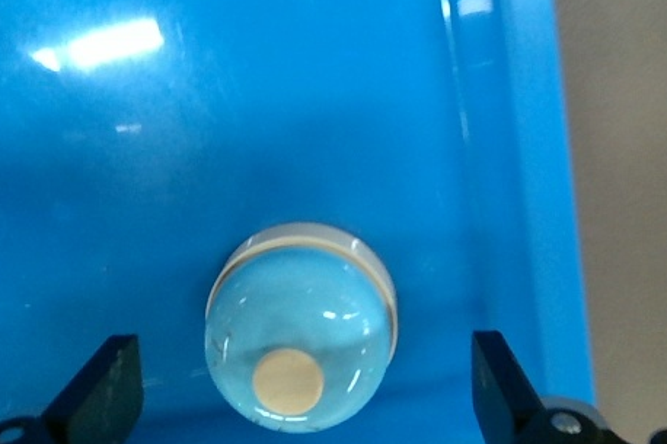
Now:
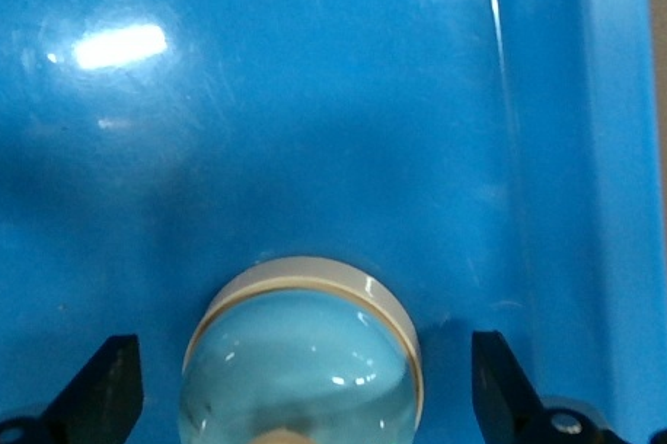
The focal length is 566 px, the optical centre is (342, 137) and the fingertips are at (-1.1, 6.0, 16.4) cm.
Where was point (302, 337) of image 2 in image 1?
[300, 283]
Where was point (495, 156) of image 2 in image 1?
[452, 136]
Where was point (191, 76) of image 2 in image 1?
[206, 78]
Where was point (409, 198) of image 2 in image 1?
[386, 173]
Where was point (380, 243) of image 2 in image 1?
[363, 211]
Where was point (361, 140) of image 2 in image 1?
[346, 126]
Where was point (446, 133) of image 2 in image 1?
[413, 117]
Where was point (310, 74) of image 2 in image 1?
[303, 70]
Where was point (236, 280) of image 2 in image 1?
[246, 242]
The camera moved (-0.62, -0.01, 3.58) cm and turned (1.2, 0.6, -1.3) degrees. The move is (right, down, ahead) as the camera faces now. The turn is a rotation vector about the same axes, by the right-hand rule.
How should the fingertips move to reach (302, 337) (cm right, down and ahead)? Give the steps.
In image 1: (300, 283)
Lens distortion: small
With the camera's turn undone = (300, 283) rotated by (-1.2, -0.6, 1.3) degrees = (290, 295)
Disparity in y = 295 - 337 = -42 px
Pixels from centre = 295 - 137 = 158 px
Depth = (focal length * move down - pixels from centre * move ahead) / disparity = (566 * (-0.01) - 158 * 3.58) / (-42) = (-5.66 - 565.64) / (-42) = -571.3 / (-42) = 13.6 cm
Right of the camera = (x - centre x) * depth / focal length = (302 - 342) * 13.6 / 566 = -1.0 cm
Down from the camera = (y - centre y) * depth / focal length = (337 - 137) * 13.6 / 566 = 4.8 cm
From the fingertips = (right, down, depth) - fingertips = (-1.0, 4.8, 13.6) - (-1.1, 6.0, 16.4) = (0.1, -1.2, -2.8) cm
Would closing now pinch that exact spot? maybe
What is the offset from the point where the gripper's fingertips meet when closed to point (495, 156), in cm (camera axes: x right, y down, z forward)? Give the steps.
In image 1: (452, 136)
Lens distortion: small
With the camera's turn undone = (452, 136) rotated by (-1.2, -0.6, 1.3) degrees = (446, 150)
Disparity in x = 446 - 495 = -49 px
Pixels from centre = 446 - 342 = 104 px
Depth = (focal length * move right - pixels from centre * move ahead) / disparity = (566 * (-0.62) - 104 * 3.58) / (-49) = (-350.92 - 372.32) / (-49) = -723.24 / (-49) = 14.8 cm
Right of the camera = (x - centre x) * depth / focal length = (495 - 342) * 14.8 / 566 = 4.0 cm
Down from the camera = (y - centre y) * depth / focal length = (156 - 137) * 14.8 / 566 = 0.5 cm
From the fingertips = (right, down, depth) - fingertips = (4.0, 0.5, 14.8) - (-1.1, 6.0, 16.4) = (5.1, -5.5, -1.6) cm
Would closing now pinch that exact spot? no
